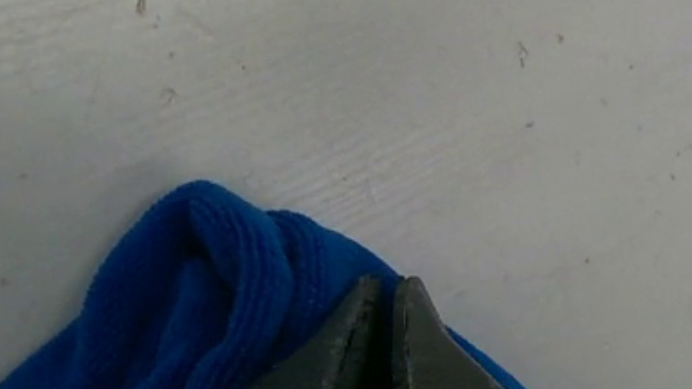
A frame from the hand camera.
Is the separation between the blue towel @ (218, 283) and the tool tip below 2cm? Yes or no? no
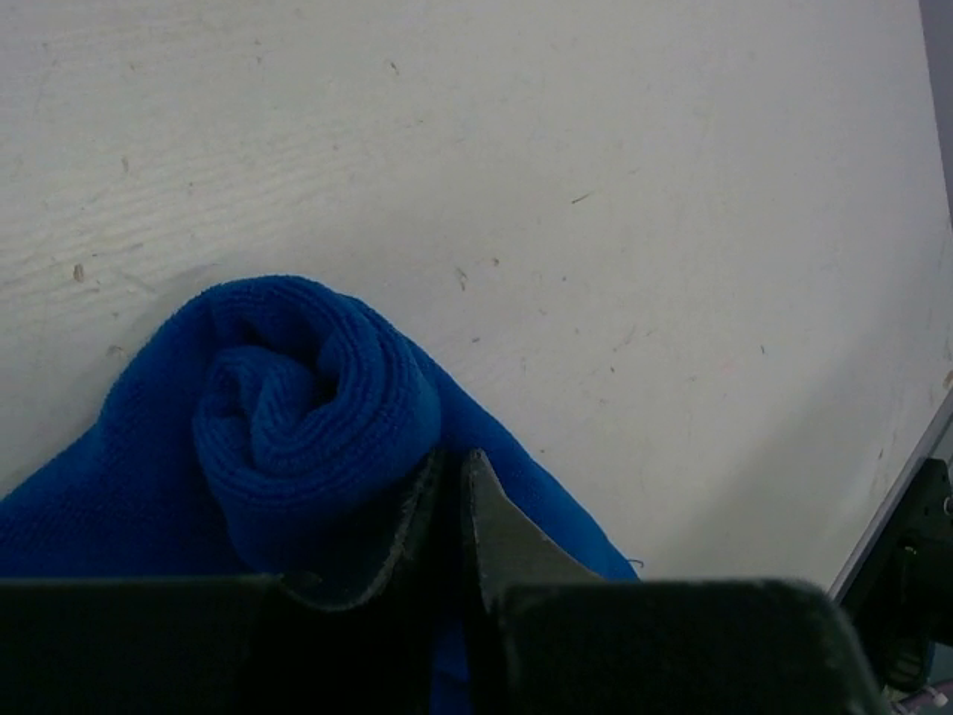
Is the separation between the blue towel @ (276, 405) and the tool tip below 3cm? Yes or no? no
